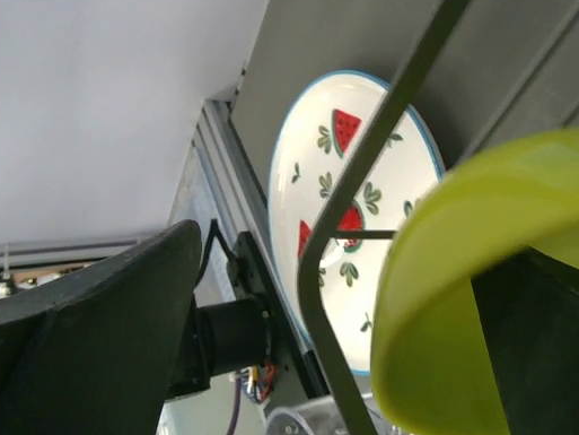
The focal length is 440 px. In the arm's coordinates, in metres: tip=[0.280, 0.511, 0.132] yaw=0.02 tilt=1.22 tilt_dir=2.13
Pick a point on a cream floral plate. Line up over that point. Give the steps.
Cream floral plate: at (325, 124)
Where the gripper would land: (333, 228)
Error right in the image: about -0.156 m
Error up in the image: about 0.066 m
Image right, in the arm's axes = (cos(yaw), sin(yaw)) = (cos(0.02), sin(0.02)) = (1.000, 0.020)
Image up, in the arm's axes = (-sin(yaw), cos(yaw)) = (-0.020, 1.000)
Move = error right * image right + error up * image up = -0.156 * (1.000, 0.020) + 0.066 * (-0.020, 1.000) = (-0.157, 0.063) m
Target = tip + move = (0.280, 0.511) + (-0.157, 0.063) = (0.123, 0.574) m
Distance to move = sqrt((-0.157)^2 + 0.063^2) = 0.169 m
Lined up already (within 0.02 m)? 0.169 >= 0.02, so no
